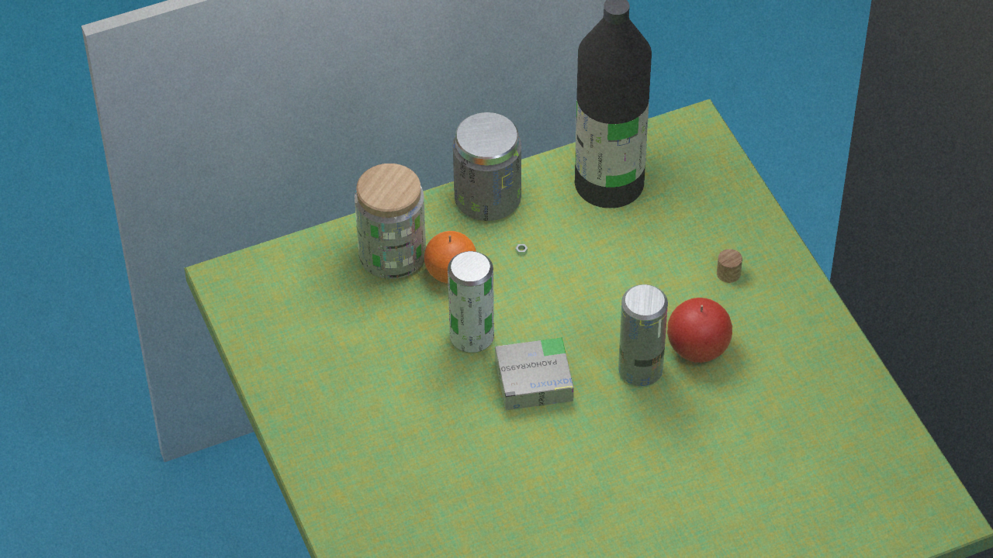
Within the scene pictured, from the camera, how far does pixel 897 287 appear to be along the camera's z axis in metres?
3.556

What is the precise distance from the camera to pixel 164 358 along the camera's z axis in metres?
3.814

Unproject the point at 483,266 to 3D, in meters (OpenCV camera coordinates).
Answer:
(-0.015, -0.014, 2.984)

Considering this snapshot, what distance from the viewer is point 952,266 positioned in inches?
132.40

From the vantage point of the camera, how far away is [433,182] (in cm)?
376.6

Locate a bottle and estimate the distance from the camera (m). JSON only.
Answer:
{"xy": [612, 110], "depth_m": 3.079}

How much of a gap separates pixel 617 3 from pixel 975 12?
1.428 ft

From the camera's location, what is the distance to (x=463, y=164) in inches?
123.35

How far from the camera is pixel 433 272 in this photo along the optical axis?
10.216 feet

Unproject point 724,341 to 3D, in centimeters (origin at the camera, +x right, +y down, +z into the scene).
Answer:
(26.9, 7.3, 302.5)

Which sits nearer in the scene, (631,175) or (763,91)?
(631,175)

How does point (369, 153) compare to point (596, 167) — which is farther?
point (369, 153)

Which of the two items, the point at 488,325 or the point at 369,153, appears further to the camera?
the point at 369,153

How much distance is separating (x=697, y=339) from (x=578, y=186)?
12.28 inches

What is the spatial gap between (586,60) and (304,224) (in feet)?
2.604

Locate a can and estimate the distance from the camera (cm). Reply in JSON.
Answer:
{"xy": [471, 301], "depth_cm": 299.4}

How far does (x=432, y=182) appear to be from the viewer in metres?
3.765

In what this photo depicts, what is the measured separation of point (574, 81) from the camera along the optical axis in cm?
372.7

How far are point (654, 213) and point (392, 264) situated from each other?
0.342 m
